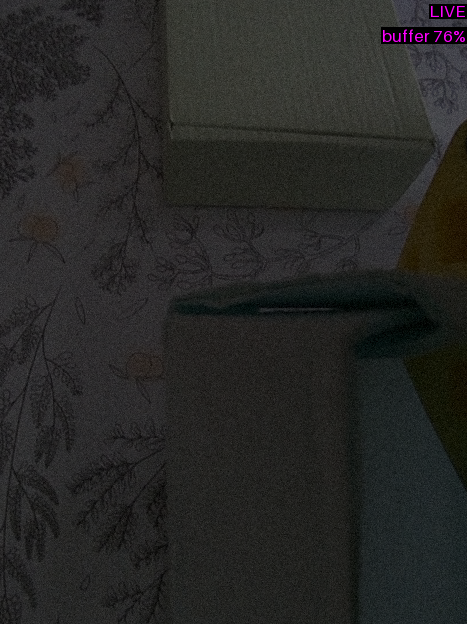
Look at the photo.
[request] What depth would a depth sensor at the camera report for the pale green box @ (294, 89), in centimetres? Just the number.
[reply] 16.7
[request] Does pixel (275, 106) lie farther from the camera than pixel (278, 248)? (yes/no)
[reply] No.
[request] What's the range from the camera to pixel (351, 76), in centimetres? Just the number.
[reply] 17.5
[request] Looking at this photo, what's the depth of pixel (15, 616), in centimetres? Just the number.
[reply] 12.9
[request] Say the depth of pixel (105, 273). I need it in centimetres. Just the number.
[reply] 17.4
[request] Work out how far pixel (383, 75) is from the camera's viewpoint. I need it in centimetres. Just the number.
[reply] 17.8
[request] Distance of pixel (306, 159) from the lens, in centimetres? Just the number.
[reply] 16.5
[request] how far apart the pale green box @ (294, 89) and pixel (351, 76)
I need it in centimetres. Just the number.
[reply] 2.6
